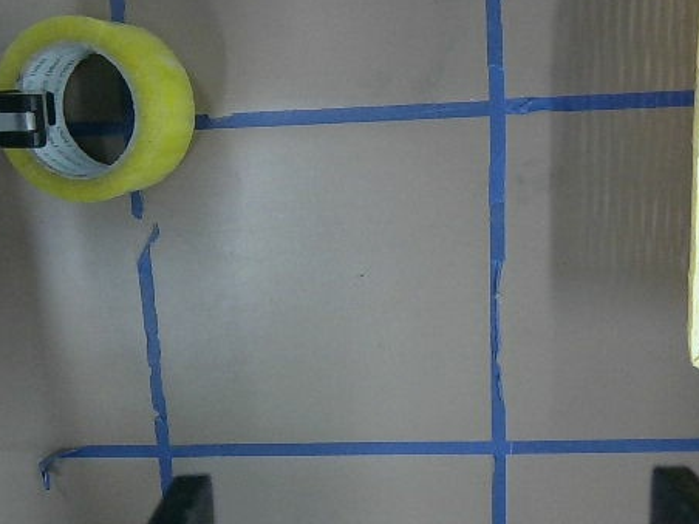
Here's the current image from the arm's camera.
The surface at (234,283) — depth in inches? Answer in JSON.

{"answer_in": 19.5}

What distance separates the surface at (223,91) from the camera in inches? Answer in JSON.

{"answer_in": 18.3}

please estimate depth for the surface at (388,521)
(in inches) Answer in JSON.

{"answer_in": 20.6}

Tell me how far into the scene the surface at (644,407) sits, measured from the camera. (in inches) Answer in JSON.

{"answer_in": 19.0}

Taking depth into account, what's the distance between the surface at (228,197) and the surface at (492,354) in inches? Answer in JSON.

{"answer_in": 8.2}

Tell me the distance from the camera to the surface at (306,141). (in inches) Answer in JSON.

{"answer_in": 18.4}

